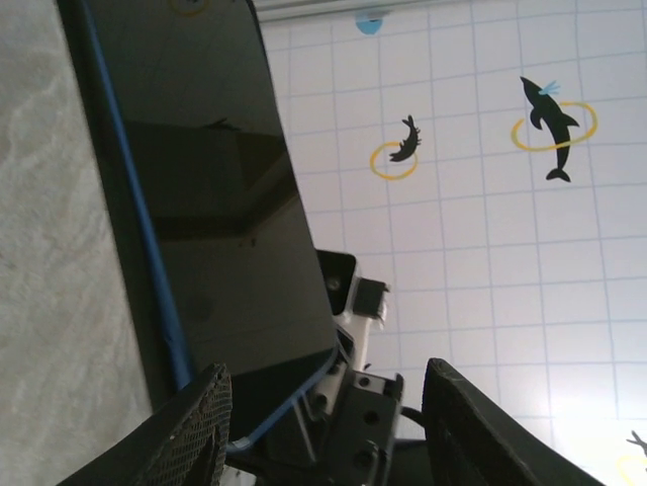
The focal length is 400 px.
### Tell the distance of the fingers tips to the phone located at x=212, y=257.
4.6 cm

